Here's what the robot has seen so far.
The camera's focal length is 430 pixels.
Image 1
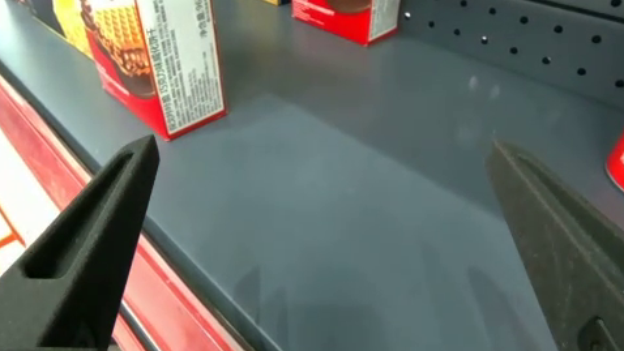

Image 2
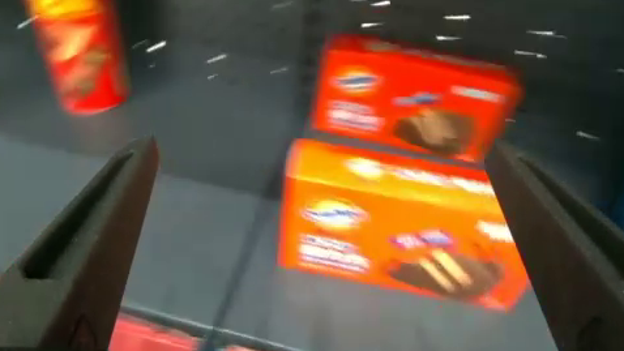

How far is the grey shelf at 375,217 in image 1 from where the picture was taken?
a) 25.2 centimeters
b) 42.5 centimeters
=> a)
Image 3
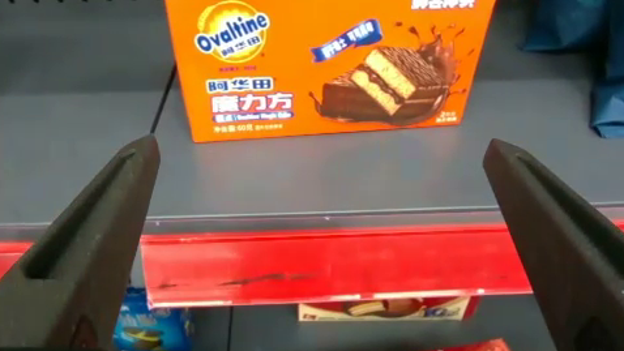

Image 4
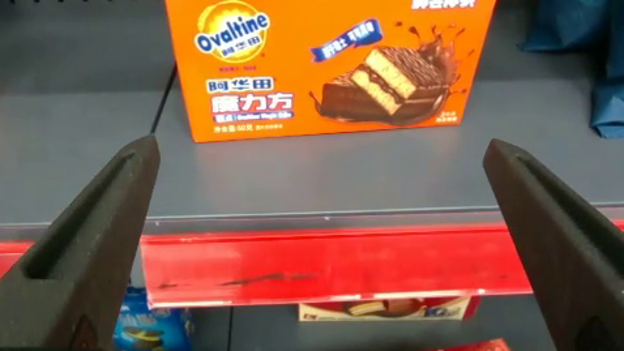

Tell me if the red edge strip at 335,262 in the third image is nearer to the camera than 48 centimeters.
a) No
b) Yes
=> b)
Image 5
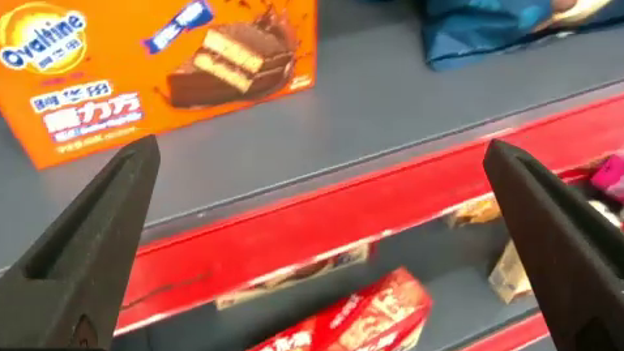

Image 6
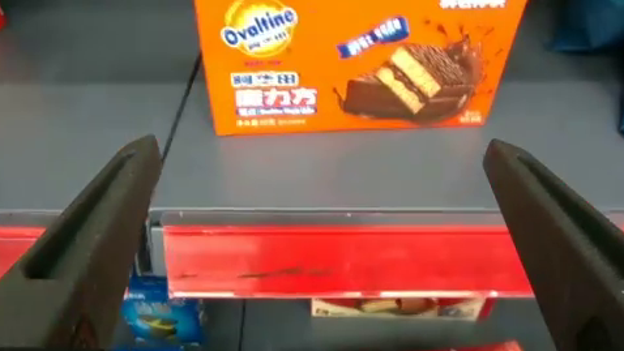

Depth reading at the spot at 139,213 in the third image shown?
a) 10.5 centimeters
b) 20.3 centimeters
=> a)
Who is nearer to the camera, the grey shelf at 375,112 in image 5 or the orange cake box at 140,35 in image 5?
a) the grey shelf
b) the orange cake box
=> b)
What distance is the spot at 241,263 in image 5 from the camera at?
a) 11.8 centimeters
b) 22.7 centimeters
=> b)
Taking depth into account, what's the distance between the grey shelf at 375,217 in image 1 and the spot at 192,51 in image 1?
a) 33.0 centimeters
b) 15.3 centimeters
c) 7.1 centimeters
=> b)
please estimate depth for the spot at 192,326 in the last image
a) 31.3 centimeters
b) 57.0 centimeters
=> b)
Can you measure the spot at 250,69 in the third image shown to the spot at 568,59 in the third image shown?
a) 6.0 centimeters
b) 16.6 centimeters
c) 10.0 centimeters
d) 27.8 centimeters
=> d)
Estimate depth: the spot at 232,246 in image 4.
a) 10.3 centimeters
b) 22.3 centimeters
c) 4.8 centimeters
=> b)
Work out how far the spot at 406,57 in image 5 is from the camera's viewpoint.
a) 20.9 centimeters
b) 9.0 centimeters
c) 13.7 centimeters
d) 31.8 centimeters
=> d)
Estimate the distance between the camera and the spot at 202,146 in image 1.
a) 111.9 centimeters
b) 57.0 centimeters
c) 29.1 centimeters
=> c)
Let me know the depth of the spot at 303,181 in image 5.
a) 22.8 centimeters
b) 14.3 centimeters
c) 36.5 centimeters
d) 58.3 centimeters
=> a)
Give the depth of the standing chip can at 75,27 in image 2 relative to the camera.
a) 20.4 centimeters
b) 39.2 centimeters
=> b)
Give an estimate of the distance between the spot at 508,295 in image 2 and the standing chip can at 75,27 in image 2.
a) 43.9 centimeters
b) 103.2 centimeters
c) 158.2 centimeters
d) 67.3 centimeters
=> a)
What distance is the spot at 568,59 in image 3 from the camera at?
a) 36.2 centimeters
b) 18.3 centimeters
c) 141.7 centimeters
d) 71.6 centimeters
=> a)
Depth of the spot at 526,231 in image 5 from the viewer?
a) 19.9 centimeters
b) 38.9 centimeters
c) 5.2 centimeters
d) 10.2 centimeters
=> d)
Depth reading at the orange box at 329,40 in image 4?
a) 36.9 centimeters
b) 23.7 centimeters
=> b)
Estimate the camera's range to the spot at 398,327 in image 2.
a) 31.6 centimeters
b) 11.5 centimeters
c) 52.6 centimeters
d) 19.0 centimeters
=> a)
